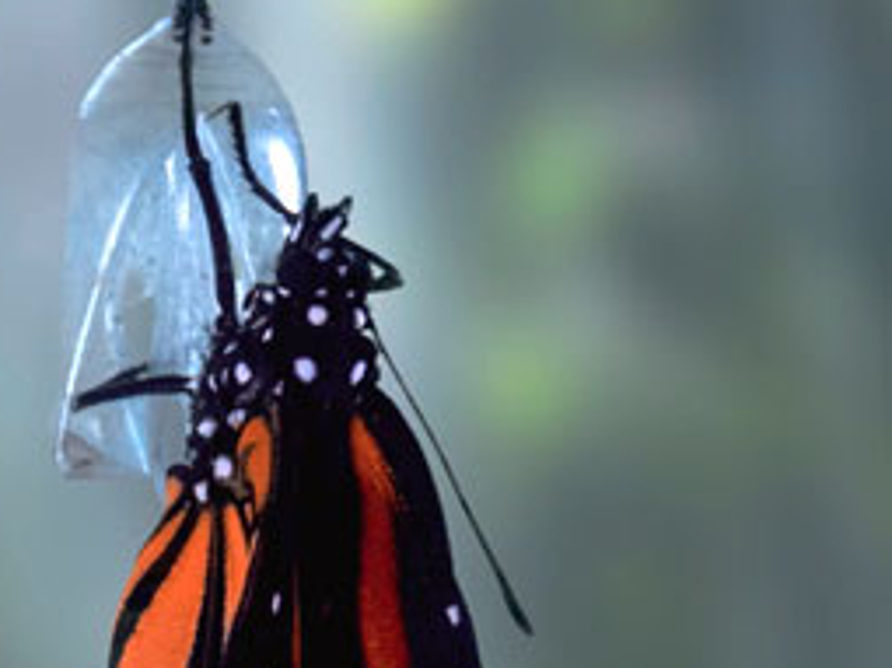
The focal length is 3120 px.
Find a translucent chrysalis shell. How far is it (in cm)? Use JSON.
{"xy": [162, 236], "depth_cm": 17.3}
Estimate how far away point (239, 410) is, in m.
0.166
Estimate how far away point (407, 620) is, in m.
0.164
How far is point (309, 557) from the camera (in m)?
0.164
